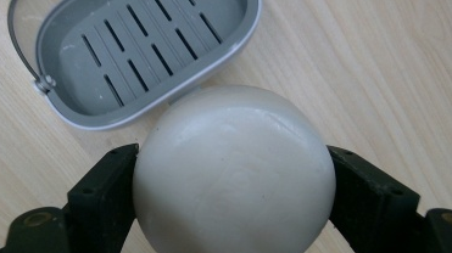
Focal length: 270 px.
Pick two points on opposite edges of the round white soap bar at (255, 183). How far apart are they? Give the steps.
Physical size ≈ 6.3 cm
Endpoints: (133, 183), (334, 183)
Apparent size = 334 − 133 = 201 px
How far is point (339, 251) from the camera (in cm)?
22.3
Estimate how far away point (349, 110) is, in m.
0.20
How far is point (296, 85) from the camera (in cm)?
19.6
